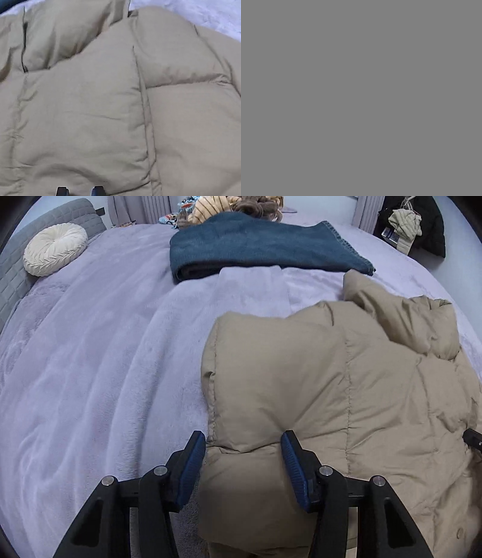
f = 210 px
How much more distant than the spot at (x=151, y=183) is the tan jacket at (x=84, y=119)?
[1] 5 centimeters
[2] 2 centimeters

[2] 2 centimeters

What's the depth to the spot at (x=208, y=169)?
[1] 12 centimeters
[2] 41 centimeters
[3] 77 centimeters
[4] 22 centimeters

[1] 12 centimeters

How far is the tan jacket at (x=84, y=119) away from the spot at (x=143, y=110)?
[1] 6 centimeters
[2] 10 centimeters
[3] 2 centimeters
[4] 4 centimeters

[4] 4 centimeters

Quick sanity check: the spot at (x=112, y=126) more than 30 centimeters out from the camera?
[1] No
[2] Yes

[1] No

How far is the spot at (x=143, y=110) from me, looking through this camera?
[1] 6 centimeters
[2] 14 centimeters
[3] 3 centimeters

[2] 14 centimeters

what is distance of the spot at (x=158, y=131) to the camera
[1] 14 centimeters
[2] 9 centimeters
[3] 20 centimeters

[1] 14 centimeters

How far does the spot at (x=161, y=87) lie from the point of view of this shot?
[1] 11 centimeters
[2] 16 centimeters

[2] 16 centimeters

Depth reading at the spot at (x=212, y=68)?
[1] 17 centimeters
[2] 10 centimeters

[1] 17 centimeters

